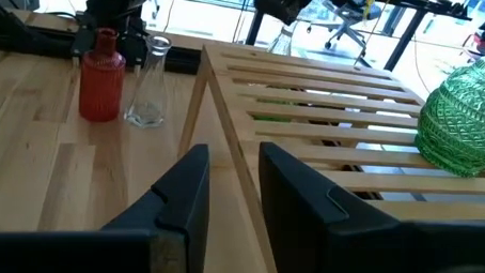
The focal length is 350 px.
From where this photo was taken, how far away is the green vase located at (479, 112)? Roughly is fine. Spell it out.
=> twenty-five centimetres
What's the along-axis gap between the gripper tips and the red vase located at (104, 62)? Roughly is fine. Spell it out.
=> thirty-five centimetres
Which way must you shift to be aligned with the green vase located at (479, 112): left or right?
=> right
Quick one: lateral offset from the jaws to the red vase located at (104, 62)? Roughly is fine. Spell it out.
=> fourteen centimetres left
